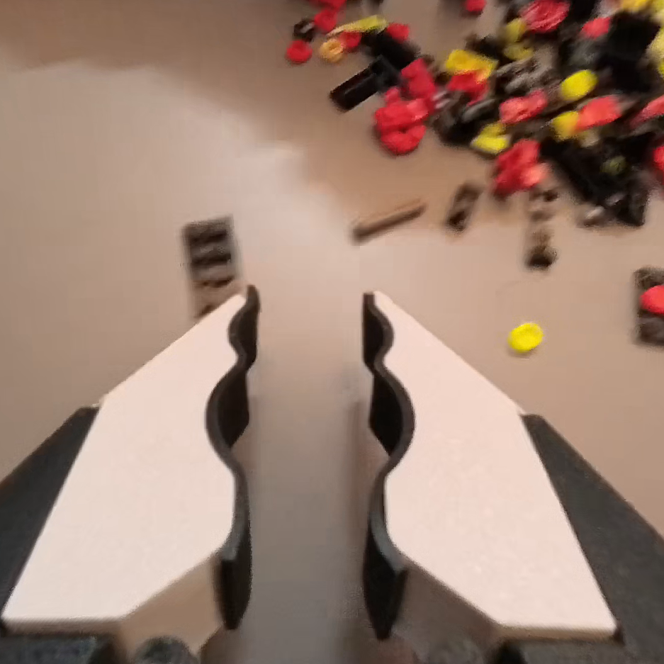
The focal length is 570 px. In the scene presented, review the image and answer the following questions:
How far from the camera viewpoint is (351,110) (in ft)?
0.683

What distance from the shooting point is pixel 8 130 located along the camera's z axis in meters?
0.198

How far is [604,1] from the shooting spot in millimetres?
225

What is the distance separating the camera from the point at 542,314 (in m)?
0.184

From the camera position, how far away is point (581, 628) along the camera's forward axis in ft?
0.207

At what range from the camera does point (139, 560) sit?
0.223 ft

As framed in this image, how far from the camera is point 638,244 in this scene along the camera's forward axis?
19.4cm

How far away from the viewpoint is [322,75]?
21.4 cm

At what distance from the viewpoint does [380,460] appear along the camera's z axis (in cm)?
16.4

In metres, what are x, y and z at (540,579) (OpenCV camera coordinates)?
(0.025, 0.029, 0.068)

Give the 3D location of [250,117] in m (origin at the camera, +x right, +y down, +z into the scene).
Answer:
(-0.030, -0.076, 0.205)
